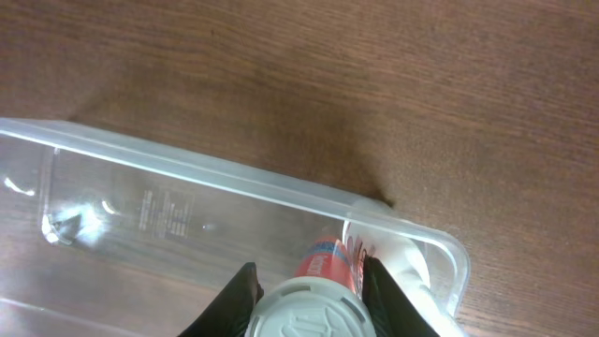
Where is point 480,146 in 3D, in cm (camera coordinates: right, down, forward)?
(14.8, -1.7, 24.2)

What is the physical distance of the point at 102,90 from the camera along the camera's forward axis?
24.8 cm

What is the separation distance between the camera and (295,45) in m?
0.237

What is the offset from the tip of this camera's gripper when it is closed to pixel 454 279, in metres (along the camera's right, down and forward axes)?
(0.082, 0.023, 0.062)

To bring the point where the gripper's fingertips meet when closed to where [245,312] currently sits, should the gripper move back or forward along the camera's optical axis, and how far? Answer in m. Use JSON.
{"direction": "back", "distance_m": 0.019}

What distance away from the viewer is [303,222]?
0.843 feet

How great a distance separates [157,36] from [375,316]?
254 millimetres

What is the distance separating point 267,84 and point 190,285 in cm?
18.7

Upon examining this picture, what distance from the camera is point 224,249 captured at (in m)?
0.263

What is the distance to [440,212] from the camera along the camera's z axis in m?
0.251

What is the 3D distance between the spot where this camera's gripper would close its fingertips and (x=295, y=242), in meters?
0.168

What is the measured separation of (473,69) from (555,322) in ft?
0.752

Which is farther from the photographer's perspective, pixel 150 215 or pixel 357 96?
pixel 150 215

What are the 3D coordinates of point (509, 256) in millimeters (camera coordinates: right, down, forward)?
(180, 75, 254)

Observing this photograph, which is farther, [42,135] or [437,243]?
[42,135]

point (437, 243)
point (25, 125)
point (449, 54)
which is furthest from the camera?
point (25, 125)

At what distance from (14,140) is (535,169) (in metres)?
0.435

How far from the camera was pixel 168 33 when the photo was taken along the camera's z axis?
0.785 ft

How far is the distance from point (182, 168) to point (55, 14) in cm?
15.8

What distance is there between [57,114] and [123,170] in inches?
2.80

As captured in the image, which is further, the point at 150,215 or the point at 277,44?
the point at 150,215

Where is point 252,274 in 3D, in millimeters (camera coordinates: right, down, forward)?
(-13, 30, 86)

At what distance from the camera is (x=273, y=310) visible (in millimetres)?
77

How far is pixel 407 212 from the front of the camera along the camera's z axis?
0.252 metres

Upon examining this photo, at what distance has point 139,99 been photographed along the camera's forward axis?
248mm

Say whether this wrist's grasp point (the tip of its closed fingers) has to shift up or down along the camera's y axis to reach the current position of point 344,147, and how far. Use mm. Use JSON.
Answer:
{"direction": "up", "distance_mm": 51}

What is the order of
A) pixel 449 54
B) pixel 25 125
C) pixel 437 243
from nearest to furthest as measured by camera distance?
1. pixel 437 243
2. pixel 449 54
3. pixel 25 125
